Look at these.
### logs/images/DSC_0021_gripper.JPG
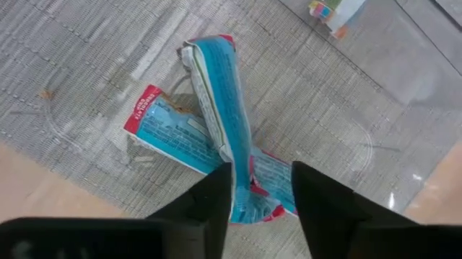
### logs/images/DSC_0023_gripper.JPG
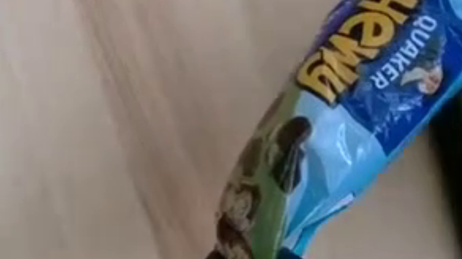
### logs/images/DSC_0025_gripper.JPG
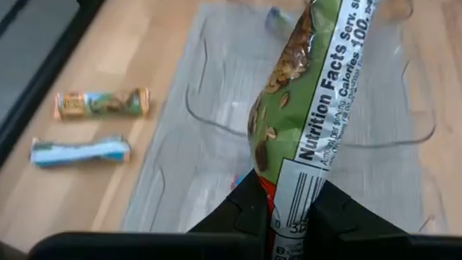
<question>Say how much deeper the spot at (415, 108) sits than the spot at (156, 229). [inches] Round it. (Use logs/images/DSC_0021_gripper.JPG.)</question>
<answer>7</answer>
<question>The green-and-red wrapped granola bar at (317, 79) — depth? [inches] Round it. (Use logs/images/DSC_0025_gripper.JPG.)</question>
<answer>3</answer>
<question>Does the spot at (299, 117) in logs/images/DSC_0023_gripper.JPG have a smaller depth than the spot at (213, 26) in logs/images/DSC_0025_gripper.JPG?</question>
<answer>yes</answer>
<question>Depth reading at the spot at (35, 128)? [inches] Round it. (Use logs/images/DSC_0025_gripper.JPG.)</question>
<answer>16</answer>
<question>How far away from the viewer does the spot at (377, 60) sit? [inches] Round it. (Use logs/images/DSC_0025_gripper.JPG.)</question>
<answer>18</answer>
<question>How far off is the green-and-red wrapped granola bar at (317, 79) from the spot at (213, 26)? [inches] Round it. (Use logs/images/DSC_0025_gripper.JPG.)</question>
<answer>18</answer>
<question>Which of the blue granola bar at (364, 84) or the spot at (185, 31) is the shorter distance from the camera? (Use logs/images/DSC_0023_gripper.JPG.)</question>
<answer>blue granola bar at (364, 84)</answer>
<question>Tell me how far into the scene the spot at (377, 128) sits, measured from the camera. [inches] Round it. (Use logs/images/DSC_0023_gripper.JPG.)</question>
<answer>4</answer>
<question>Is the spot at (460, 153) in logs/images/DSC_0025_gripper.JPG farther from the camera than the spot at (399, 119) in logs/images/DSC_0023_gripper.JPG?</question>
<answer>yes</answer>
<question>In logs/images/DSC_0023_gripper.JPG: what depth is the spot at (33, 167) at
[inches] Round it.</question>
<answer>6</answer>
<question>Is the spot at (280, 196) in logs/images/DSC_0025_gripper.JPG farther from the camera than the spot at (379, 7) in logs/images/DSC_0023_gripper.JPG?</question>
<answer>no</answer>
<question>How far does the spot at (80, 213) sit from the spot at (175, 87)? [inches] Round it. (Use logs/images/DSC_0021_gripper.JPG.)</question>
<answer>5</answer>
